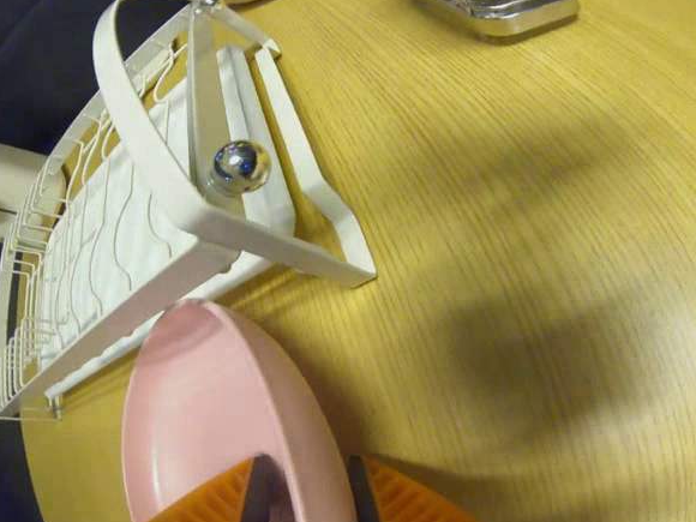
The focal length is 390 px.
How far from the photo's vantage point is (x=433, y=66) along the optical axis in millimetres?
173

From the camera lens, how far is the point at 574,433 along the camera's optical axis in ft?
0.34

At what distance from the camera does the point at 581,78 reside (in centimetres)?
12.7

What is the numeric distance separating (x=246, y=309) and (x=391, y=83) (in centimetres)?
16.1

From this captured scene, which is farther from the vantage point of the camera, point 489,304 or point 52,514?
point 52,514

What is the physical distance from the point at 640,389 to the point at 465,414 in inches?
2.58

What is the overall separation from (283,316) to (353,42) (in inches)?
7.65

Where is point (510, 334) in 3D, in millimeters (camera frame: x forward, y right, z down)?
(127, 57, 28)

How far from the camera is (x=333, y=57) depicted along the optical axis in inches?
8.59

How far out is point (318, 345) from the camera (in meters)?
0.18

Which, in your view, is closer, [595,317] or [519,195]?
[595,317]

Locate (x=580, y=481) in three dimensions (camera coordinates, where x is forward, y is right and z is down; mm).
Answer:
(96, 83, 81)

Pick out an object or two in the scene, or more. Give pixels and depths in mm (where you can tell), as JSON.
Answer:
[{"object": "wooden table", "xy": [553, 219], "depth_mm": 128}, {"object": "pink plate", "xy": [225, 423]}, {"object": "white dish rack", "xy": [135, 219], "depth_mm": 285}]

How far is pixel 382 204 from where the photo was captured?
6.81 inches

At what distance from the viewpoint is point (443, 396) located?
136 mm

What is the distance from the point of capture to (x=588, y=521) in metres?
0.09

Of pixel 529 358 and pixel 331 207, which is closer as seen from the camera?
pixel 529 358

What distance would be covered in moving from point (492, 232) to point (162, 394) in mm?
195
